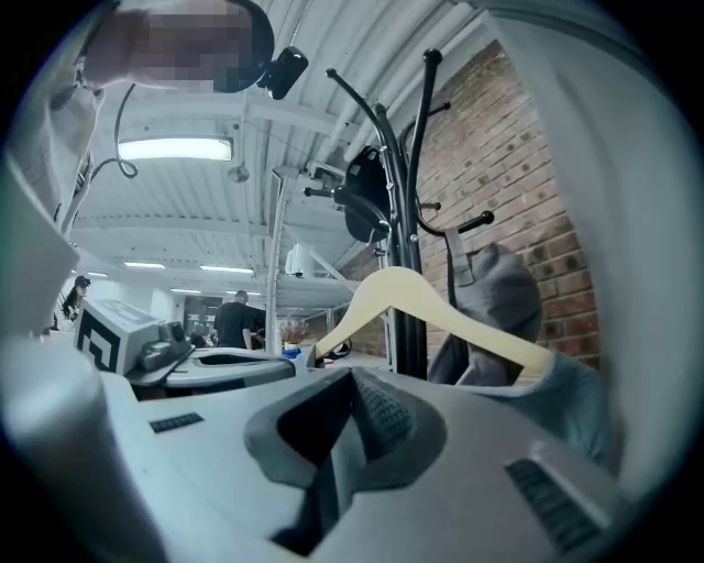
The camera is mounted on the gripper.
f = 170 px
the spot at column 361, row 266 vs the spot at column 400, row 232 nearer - The spot at column 400, row 232
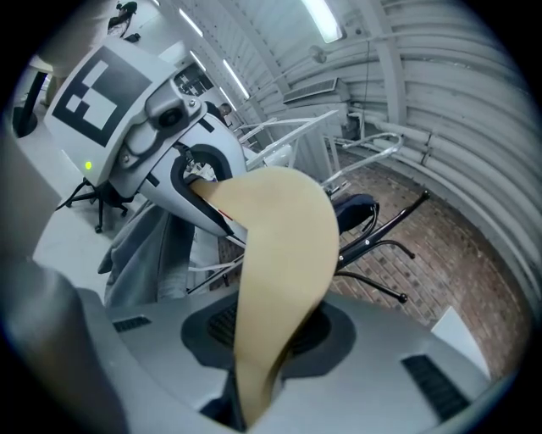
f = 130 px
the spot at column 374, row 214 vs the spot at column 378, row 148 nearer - The spot at column 374, row 214
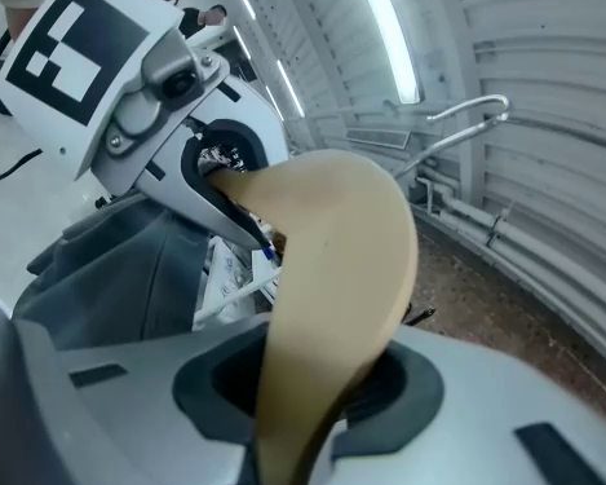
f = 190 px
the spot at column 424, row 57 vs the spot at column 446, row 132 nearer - The spot at column 424, row 57
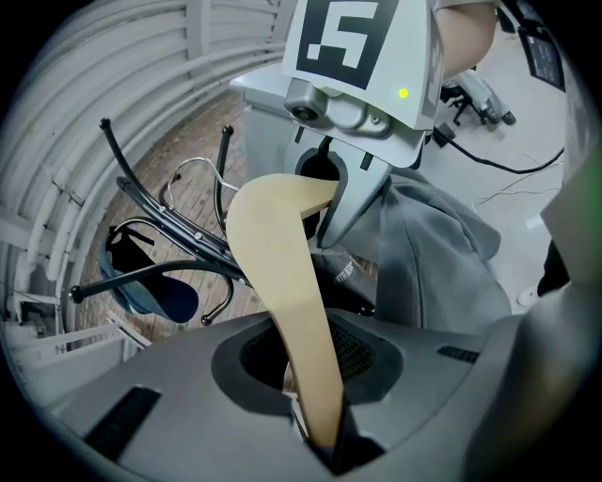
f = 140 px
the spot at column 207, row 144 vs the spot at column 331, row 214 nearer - The spot at column 331, row 214
